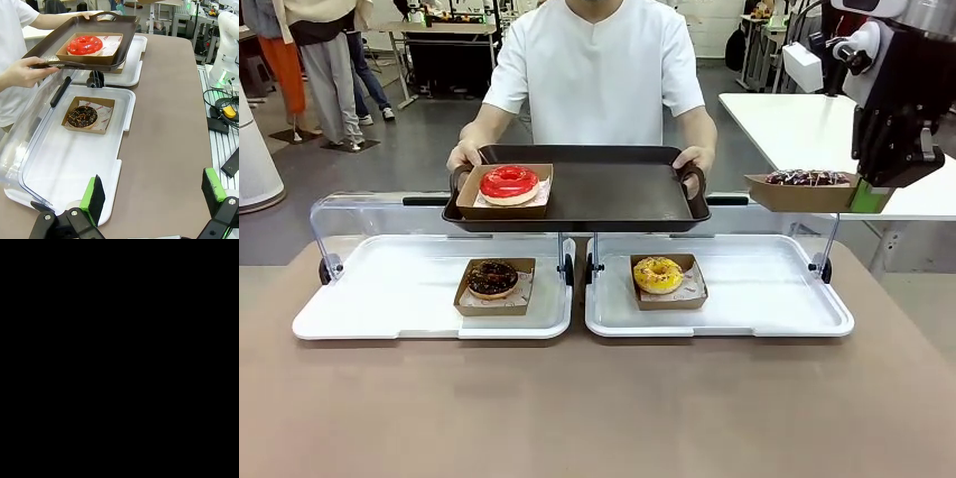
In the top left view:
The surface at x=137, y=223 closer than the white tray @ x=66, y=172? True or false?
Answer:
true
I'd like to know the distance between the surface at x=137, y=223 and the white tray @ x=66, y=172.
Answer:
22.9 cm
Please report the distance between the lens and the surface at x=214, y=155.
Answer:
64.3 cm
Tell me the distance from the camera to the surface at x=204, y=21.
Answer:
185.1 cm
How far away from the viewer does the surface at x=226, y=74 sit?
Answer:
86.1 cm
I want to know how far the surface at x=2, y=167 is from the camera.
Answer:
30.6 cm
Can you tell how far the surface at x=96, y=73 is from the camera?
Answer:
62.9 cm
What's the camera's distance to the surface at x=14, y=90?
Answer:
64.1 cm
